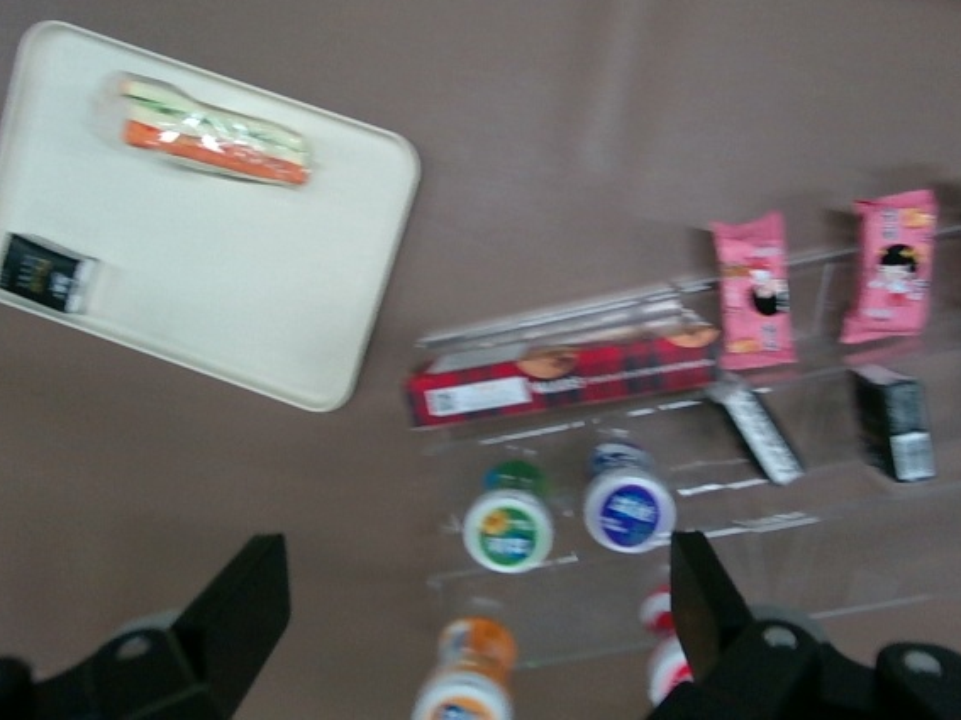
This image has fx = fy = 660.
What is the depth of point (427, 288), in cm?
60.0
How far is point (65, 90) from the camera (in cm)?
60.1
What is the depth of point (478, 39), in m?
0.576
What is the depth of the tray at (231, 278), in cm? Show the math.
Physical span ≈ 27.1 cm
Edges: (141, 351), (232, 80)
Span in the image = √((232 - 141)² + (351 - 80)²) = 286 px
Distance from the camera = focal length × physical span / span in the image = 660 × 27.1 / 286 = 62.5 cm
